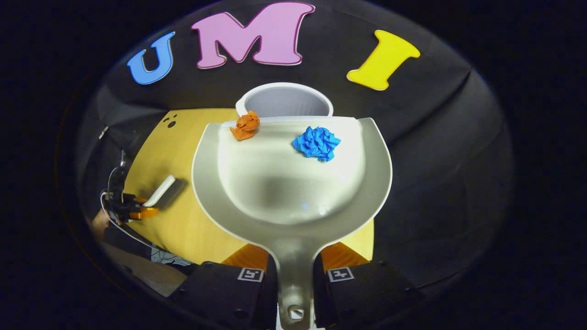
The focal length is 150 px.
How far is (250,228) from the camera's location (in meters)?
0.125

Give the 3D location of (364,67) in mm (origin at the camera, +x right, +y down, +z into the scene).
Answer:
(213, -351, 303)

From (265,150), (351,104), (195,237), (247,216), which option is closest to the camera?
(247,216)

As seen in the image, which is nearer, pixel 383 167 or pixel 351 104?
pixel 383 167

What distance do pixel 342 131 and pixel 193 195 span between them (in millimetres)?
494

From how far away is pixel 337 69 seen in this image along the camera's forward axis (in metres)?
0.343

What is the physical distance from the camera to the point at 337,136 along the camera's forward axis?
17.1 centimetres

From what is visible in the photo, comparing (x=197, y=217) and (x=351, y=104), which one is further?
(x=351, y=104)

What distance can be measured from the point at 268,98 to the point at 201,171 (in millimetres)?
348

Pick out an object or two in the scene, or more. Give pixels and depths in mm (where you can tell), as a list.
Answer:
- bin (284, 100)
- dustpan (293, 183): 162 mm

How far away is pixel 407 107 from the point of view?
1.316 feet

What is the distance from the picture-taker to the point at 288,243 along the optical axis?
0.111 metres

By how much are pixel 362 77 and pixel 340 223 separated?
48.1 centimetres

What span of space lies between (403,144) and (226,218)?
2.579ft

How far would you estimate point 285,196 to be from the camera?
0.157 meters

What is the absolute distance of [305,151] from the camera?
0.540 ft

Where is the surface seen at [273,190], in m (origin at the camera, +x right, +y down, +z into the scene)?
(-0.024, 0.027, 0.160)

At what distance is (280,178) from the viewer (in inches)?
6.45
